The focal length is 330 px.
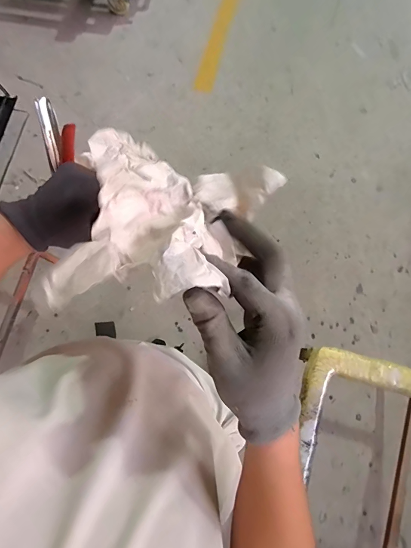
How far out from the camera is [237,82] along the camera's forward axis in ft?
6.27

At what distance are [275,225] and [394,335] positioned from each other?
77.3 centimetres

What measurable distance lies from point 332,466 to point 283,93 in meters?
1.91

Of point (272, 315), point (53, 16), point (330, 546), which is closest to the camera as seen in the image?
point (272, 315)

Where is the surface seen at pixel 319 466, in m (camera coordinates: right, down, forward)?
(0.520, 0.874, 1.523)

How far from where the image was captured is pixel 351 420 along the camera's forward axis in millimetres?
1486

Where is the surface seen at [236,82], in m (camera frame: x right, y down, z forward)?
(0.178, -1.096, 1.913)

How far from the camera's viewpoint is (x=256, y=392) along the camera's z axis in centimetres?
24.6

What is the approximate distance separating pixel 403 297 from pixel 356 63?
4.089 ft

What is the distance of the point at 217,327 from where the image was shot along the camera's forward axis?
0.24 metres

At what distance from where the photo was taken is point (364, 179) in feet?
5.65

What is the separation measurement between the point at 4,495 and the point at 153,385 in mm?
207

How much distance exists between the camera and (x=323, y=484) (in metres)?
1.49

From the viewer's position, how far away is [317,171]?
1730mm

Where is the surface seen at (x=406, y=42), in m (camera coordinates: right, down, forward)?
(1.142, -1.313, 1.900)

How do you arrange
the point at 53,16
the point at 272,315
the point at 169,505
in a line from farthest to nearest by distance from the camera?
the point at 53,16
the point at 169,505
the point at 272,315

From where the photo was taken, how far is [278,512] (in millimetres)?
281

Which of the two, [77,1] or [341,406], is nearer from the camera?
[341,406]

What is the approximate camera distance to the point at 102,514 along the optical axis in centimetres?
25.2

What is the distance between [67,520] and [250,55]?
7.551 ft

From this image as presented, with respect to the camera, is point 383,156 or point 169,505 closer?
point 169,505

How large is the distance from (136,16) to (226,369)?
98.44 inches
